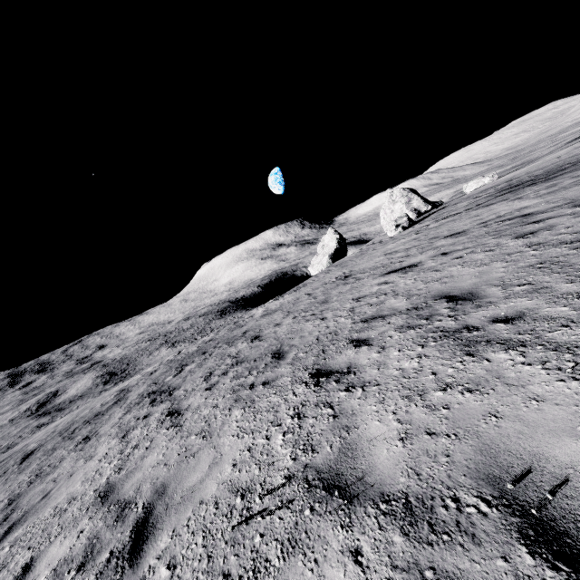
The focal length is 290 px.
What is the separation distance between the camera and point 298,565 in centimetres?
228

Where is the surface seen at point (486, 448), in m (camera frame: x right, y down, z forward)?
(1.63, 1.32, 2.41)

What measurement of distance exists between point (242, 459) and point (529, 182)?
17642mm

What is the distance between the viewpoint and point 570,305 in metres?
3.54

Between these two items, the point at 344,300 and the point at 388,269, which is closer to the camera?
the point at 344,300

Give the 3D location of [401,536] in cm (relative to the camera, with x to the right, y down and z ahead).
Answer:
(81, 180, 212)

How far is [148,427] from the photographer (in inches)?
268

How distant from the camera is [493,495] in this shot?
2.07m

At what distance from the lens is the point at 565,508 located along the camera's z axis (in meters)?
1.82

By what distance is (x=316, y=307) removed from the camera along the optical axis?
10430mm

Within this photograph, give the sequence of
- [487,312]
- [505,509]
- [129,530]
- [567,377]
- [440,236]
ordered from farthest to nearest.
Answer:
[440,236] → [487,312] → [129,530] → [567,377] → [505,509]

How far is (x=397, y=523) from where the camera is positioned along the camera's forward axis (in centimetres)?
221

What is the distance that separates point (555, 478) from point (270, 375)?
4.68 meters

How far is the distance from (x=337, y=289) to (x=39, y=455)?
39.0 ft

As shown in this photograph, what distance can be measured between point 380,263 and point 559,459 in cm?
1144

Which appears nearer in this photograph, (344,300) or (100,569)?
(100,569)

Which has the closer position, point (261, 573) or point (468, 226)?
point (261, 573)

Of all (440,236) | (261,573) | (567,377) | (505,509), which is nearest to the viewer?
(505,509)

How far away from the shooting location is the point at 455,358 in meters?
3.67

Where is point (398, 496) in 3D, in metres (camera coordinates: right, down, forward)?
(0.90, 1.71, 2.40)

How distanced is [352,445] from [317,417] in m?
0.82

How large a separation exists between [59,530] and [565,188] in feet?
48.4

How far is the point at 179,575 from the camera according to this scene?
269 cm
